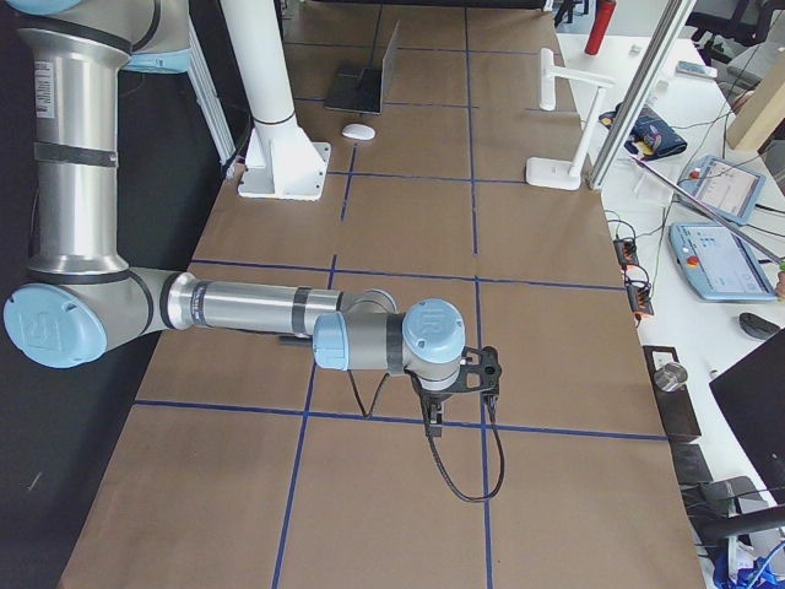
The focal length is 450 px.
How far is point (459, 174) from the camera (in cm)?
148.1
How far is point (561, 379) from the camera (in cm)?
107.2
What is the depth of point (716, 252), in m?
1.426
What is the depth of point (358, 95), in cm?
172.1
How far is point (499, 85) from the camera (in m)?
1.782
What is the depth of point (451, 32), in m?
2.035
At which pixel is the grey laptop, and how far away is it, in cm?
(358, 90), 173.8 cm
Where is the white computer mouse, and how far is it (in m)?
(357, 131), 1.575 m
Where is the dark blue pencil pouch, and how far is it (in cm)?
(651, 135), 171.6 cm
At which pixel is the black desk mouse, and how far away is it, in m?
(759, 328), 1.245 m
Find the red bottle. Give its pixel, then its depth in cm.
(601, 19), 200.3 cm
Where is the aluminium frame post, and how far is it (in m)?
(672, 19), 1.017 m
